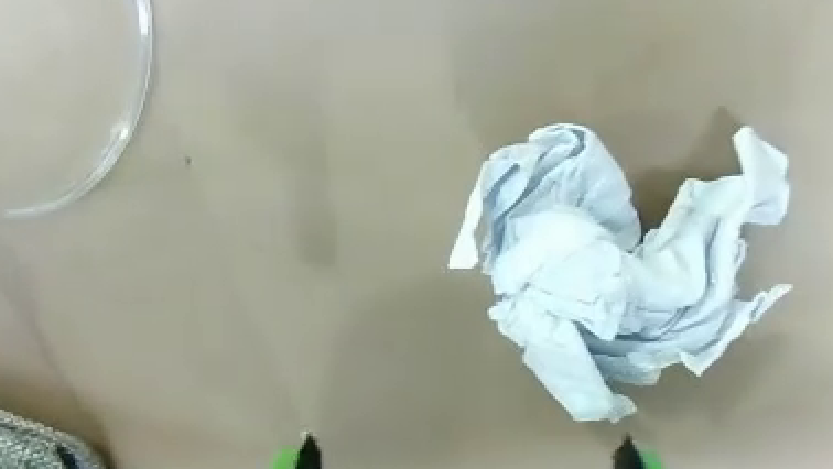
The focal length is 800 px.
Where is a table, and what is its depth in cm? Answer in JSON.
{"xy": [373, 18], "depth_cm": 14.9}
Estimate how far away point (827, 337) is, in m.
0.172
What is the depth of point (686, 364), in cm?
17.6
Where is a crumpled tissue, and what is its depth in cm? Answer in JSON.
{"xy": [618, 271], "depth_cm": 14.9}
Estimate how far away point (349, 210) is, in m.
0.164
